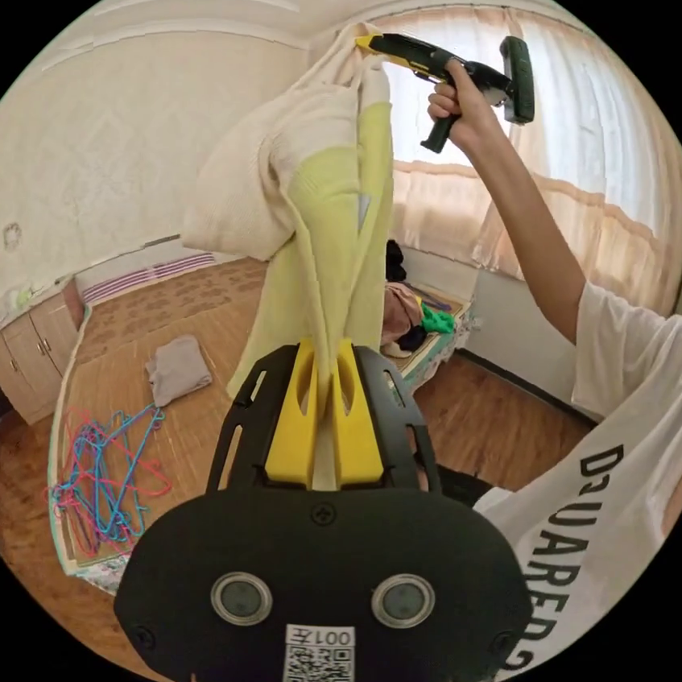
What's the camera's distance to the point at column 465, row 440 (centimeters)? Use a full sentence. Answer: The distance from the camera to the point at column 465, row 440 is 124.5 centimeters.
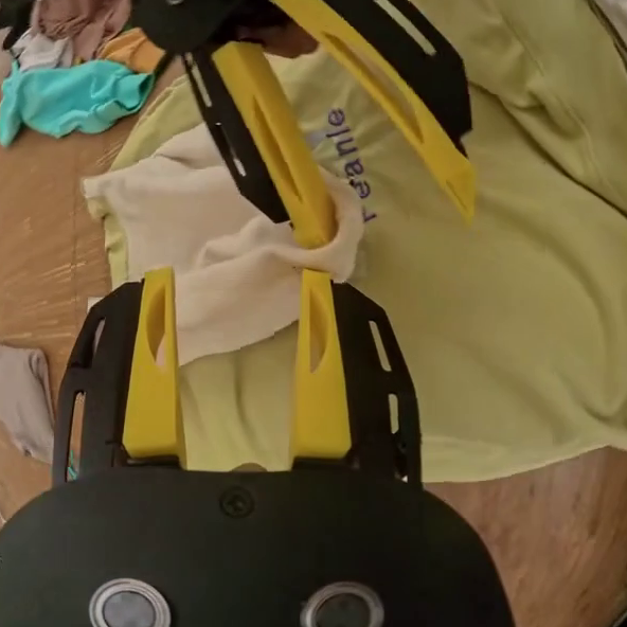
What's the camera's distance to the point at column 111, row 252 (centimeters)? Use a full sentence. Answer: The distance from the camera to the point at column 111, row 252 is 31.1 centimeters.
